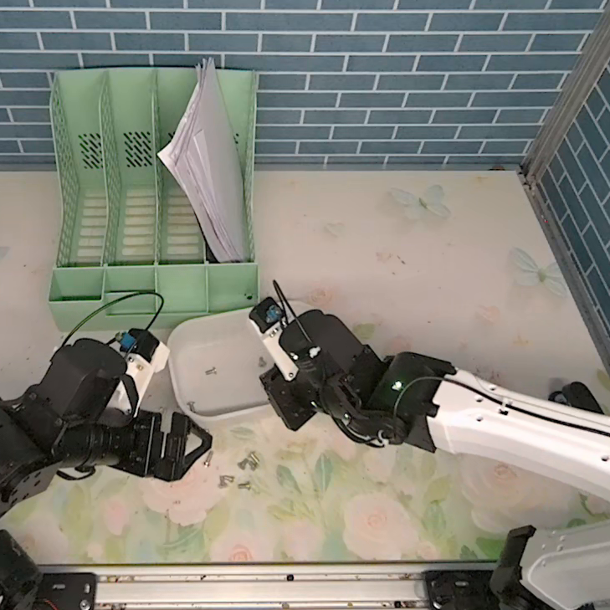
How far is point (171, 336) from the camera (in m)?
0.921
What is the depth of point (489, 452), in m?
0.528
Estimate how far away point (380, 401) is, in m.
0.584
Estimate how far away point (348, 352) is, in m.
0.616
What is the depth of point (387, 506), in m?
0.836
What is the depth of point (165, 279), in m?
0.985
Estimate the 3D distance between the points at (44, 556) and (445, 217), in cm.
87.2
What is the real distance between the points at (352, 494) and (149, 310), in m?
0.401
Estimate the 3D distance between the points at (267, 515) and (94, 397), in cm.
38.5
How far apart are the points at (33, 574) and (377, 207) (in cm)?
82.4
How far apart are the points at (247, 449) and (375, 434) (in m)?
0.334
